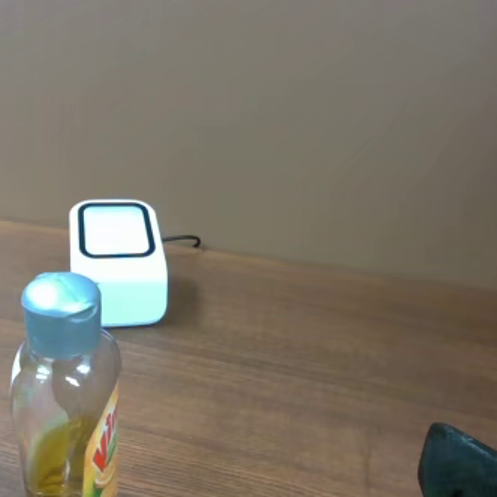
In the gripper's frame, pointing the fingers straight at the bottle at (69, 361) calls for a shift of 1.9 inches to the left and 1.7 inches down.
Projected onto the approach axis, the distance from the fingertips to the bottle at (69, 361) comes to 3.5 inches.
